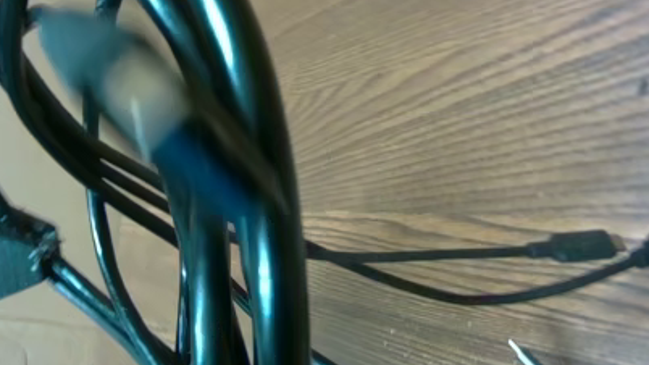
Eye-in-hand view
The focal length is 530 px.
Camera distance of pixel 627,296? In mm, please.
267 millimeters
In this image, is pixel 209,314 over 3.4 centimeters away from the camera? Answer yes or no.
yes
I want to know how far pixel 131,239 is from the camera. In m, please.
0.862 meters
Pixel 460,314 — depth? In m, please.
0.337 meters
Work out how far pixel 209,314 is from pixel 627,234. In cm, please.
26.4 centimeters
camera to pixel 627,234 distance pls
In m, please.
0.275 meters
